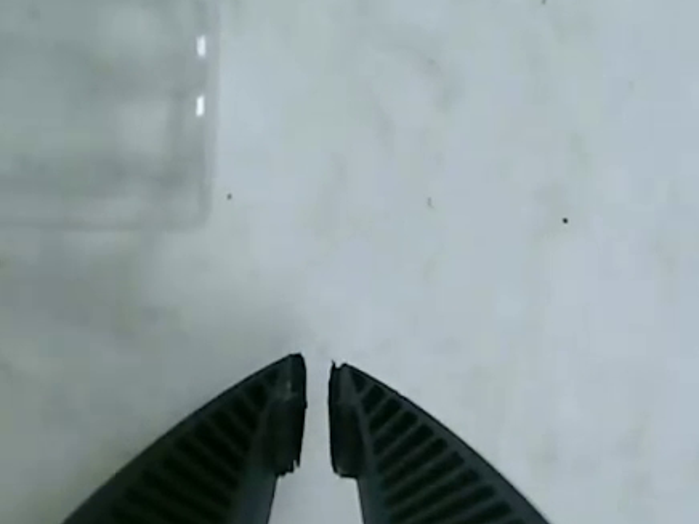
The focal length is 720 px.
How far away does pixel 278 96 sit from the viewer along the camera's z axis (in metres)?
0.145

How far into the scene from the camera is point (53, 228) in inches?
5.34

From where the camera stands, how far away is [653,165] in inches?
6.21

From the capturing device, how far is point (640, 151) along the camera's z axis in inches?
6.19

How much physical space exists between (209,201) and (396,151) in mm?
39

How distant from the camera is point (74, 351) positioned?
0.135 meters

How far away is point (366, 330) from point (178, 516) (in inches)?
2.36

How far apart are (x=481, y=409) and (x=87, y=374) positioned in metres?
0.078

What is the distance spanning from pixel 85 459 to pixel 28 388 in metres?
0.017

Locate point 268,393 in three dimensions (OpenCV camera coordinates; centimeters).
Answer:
(-1.4, 2.3, 12.5)

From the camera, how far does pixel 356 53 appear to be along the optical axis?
0.486ft

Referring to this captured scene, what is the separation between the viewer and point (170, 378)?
13.8 centimetres

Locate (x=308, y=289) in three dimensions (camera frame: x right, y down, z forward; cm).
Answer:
(-0.8, 0.5, 14.4)

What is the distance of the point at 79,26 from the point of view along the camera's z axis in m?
0.137
